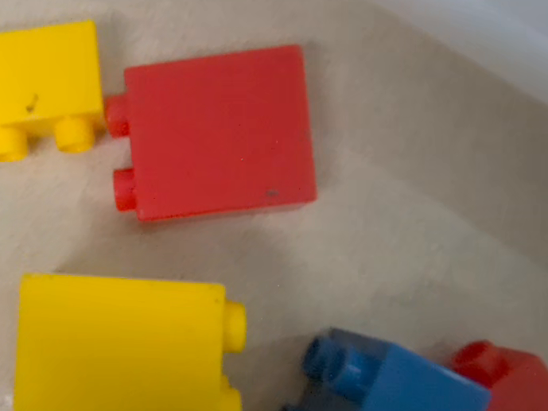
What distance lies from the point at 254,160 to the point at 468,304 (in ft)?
0.20

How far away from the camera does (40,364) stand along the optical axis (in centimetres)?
9.2

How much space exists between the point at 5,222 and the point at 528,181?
12.4 cm

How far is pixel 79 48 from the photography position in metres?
0.11

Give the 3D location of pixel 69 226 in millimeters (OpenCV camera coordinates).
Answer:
(-49, 4, 124)

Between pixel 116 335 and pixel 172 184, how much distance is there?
34 mm

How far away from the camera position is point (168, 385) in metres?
0.10

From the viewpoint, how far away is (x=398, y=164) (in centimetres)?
14.3

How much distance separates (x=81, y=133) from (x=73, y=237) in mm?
24

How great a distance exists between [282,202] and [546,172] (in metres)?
0.07

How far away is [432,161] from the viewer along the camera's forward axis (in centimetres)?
14.5

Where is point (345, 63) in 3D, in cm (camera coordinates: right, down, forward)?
(1.5, -3.1, 14.3)

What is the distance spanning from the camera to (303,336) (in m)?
0.13

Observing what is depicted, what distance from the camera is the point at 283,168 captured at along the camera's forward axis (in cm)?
12.1

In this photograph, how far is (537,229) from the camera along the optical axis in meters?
0.15

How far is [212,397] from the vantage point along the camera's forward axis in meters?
0.10

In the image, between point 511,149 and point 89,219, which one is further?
point 511,149

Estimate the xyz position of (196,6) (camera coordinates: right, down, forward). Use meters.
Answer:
(-0.020, -0.045, 0.137)

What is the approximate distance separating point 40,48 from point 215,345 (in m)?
0.07

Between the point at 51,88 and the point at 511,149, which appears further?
the point at 511,149

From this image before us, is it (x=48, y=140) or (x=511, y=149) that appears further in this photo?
(x=511, y=149)
